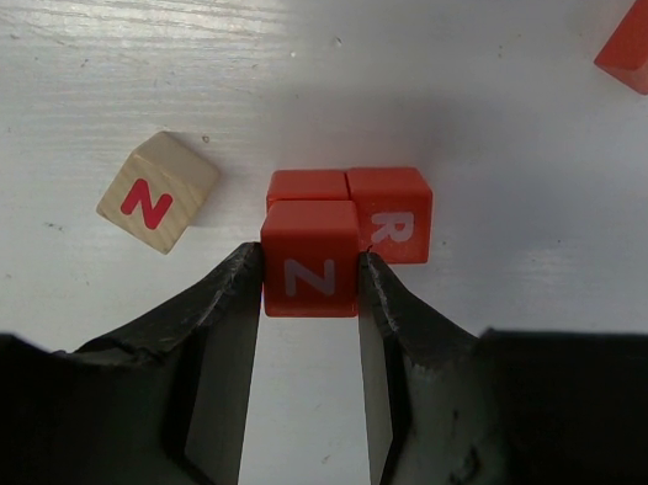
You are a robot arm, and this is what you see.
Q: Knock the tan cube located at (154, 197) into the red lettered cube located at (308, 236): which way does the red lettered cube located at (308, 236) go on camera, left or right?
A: right
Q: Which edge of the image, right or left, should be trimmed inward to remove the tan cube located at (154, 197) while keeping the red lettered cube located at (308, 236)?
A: left
